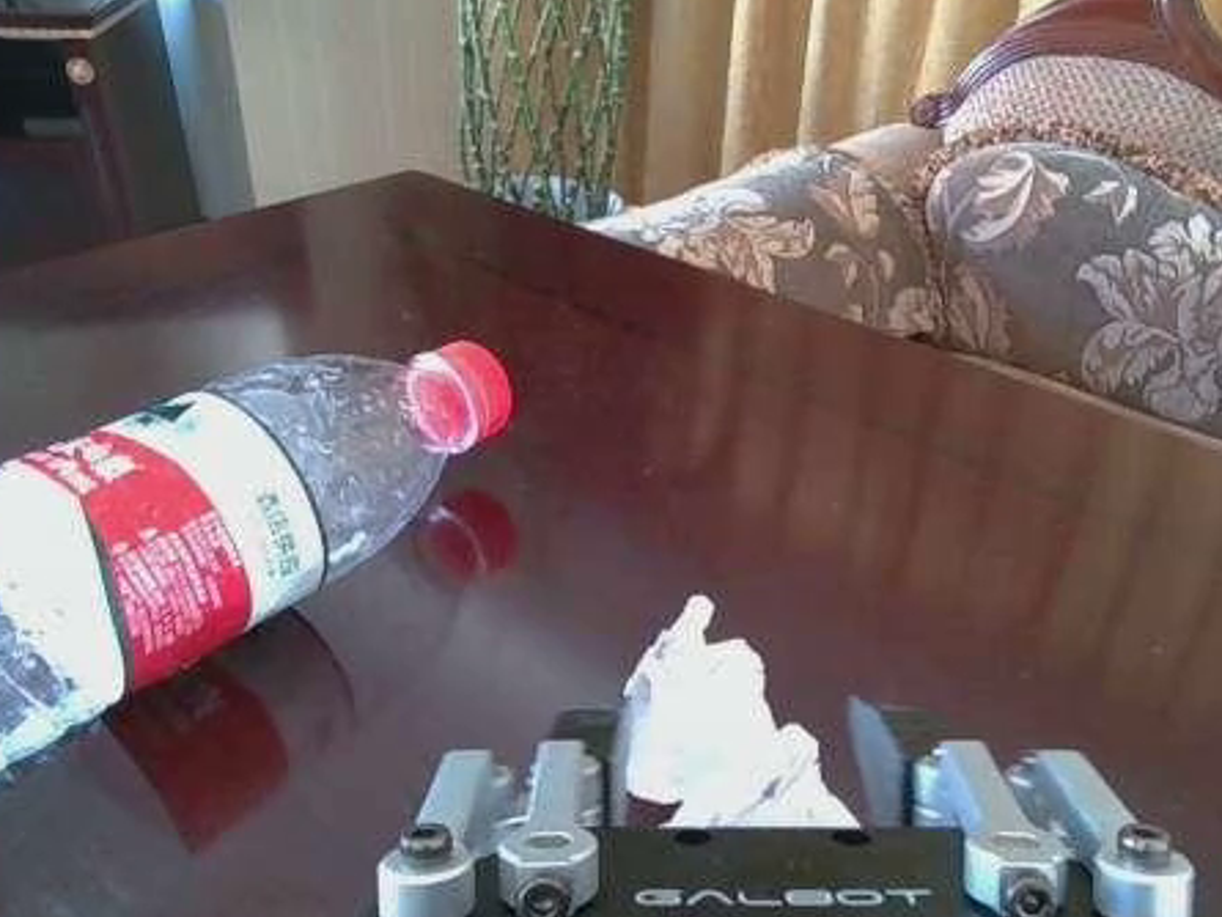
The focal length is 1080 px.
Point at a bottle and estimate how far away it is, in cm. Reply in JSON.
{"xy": [12, 597], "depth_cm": 22.8}
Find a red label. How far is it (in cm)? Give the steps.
Position in the image: (177, 575)
Edge pixels: (96, 431), (201, 655)
Span in the image = sqrt((201 - 96)^2 + (655 - 431)^2) = 247 px
Real span: about 6.0 cm
Distance from the camera = focal length * real span / span in the image = 1080 * 6.0 / 247 = 26.2 cm
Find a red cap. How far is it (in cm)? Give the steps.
Position in the image: (459, 385)
Edge pixels: (437, 350), (478, 440)
Span in the image = sqrt((478 - 437)^2 + (440 - 350)^2) = 99 px
Real span: about 3.1 cm
Distance from the camera = focal length * real span / span in the image = 1080 * 3.1 / 99 = 33.8 cm
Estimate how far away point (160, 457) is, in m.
0.26
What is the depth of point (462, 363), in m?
0.34
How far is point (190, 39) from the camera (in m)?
2.31
